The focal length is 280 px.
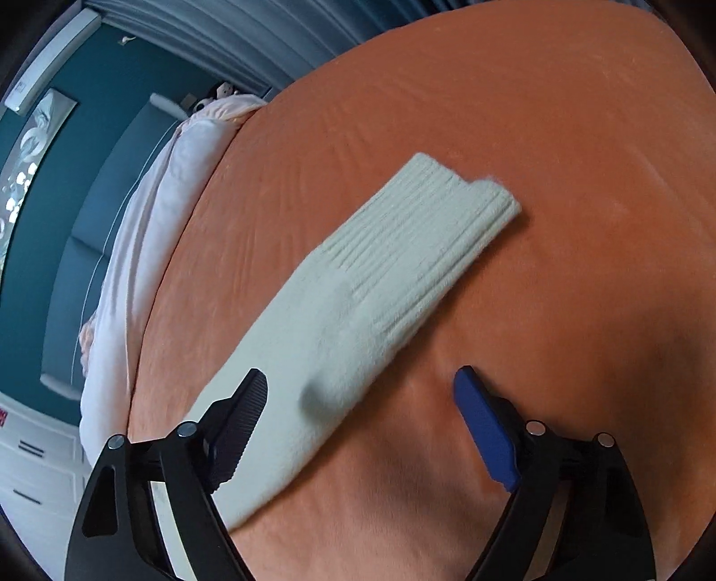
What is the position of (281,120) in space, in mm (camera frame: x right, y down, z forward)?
(-165, -385, 480)

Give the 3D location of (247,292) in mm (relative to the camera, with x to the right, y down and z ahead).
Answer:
(-110, -9, 258)

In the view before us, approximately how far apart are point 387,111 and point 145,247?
2.785ft

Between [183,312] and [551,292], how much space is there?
0.488m

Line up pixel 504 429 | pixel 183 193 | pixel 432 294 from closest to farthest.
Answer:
1. pixel 504 429
2. pixel 432 294
3. pixel 183 193

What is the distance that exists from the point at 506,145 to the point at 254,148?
1.874 feet

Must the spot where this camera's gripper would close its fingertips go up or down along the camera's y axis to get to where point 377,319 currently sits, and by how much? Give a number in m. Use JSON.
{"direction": "up", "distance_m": 0.028}

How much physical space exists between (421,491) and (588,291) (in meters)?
0.109

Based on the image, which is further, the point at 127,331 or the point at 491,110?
the point at 127,331

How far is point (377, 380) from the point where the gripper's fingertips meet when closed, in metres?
0.008

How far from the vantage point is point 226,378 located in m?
0.203

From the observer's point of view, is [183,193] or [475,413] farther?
[183,193]

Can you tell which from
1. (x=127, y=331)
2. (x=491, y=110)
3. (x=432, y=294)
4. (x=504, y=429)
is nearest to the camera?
(x=504, y=429)

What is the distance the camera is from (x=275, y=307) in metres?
0.190

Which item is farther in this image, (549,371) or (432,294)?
(432,294)

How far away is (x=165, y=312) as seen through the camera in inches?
20.26

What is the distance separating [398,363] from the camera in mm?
128

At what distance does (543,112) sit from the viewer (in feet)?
0.377

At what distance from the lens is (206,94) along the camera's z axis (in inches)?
47.87

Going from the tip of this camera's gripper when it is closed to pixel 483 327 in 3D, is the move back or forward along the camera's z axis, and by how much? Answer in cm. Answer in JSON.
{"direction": "back", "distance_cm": 2.1}

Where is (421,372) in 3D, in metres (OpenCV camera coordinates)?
(0.028, 0.032, 0.119)

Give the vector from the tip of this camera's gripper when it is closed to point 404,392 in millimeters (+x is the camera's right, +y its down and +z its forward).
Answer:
(20, 5, -9)

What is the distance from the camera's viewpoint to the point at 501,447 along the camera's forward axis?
0.213 ft

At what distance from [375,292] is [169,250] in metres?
0.851

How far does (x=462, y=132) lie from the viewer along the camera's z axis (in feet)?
0.501

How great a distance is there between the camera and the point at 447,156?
154 millimetres
